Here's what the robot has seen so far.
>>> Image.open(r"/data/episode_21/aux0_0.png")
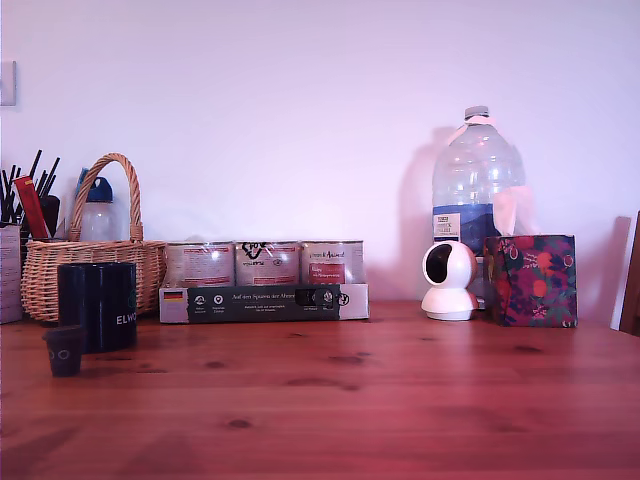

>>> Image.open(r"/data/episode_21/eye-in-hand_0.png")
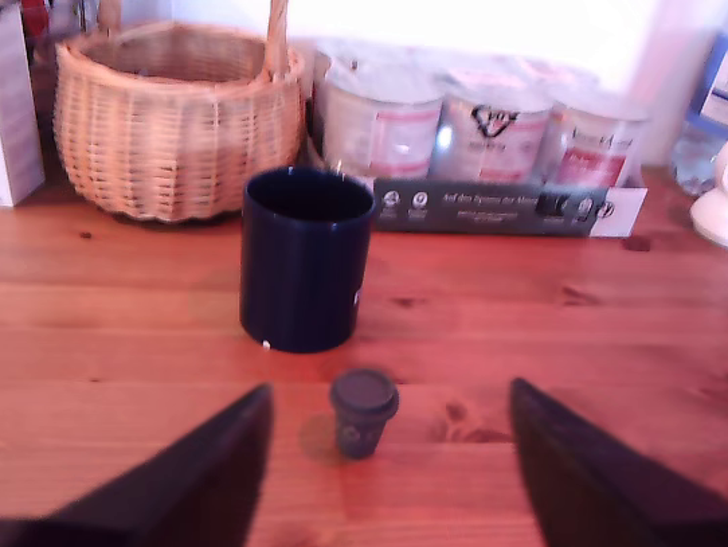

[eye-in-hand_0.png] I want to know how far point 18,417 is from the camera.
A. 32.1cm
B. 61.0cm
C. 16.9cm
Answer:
A. 32.1cm
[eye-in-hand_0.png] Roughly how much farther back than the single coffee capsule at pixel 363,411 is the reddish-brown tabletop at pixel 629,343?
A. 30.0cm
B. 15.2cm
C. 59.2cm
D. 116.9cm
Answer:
B. 15.2cm
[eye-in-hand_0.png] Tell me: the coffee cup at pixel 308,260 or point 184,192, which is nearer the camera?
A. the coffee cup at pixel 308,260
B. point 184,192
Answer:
A. the coffee cup at pixel 308,260
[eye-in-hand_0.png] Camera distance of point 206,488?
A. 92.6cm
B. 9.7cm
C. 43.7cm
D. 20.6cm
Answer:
B. 9.7cm
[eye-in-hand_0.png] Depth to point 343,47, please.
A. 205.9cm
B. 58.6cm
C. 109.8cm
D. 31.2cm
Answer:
B. 58.6cm
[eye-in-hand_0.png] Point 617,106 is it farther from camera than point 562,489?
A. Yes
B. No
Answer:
A. Yes
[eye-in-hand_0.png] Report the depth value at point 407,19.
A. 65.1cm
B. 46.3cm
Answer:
A. 65.1cm
